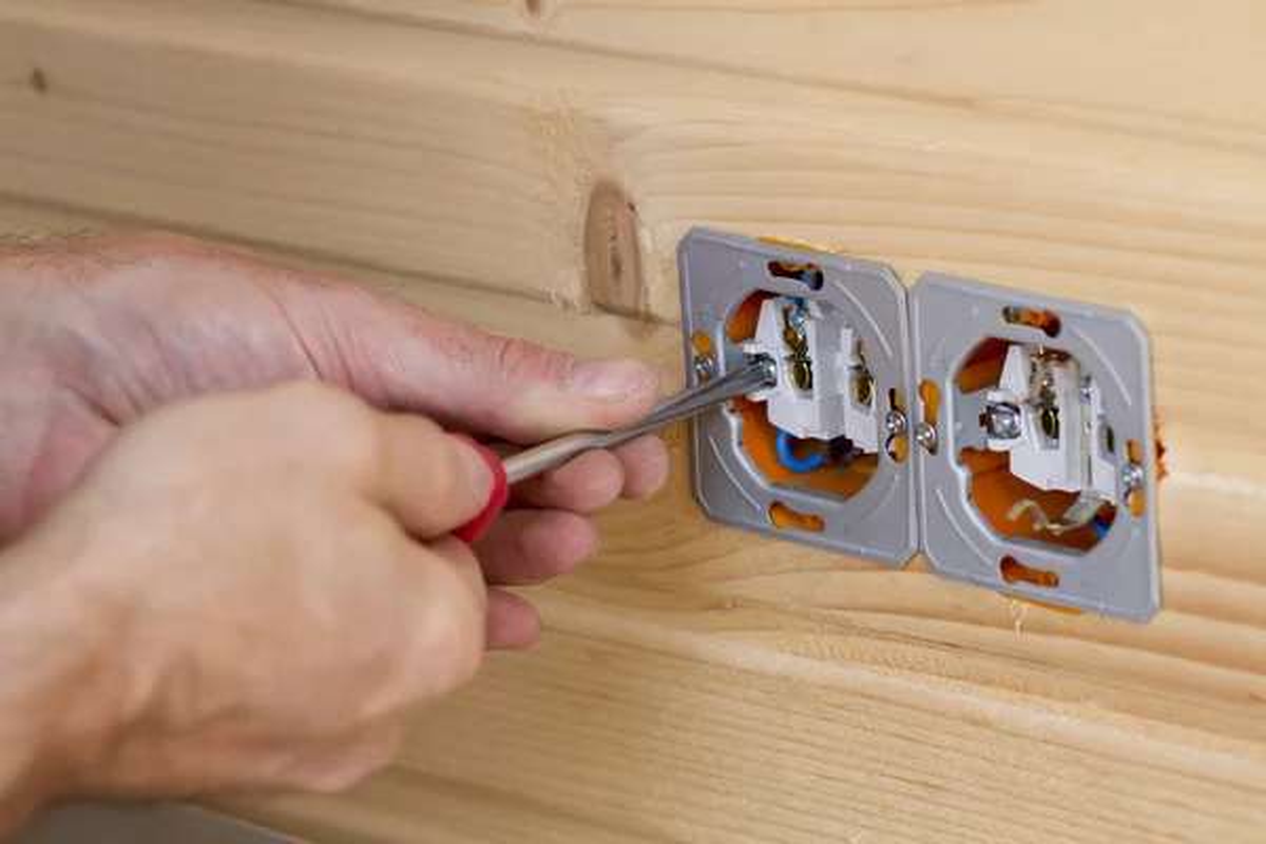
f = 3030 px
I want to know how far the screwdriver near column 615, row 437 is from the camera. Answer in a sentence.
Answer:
Its depth is about 0.800 m.
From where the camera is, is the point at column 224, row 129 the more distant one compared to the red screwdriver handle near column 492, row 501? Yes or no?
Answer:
Yes.
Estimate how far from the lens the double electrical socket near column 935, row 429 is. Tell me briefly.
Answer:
About 0.807 m.
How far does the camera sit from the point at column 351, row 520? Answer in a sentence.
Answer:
It's 0.708 m away.
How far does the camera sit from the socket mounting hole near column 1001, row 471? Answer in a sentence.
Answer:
It's roughly 0.822 m from the lens.
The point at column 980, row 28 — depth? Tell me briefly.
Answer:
Roughly 0.759 m.
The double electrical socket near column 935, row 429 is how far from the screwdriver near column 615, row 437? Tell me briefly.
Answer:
approx 0.086 m
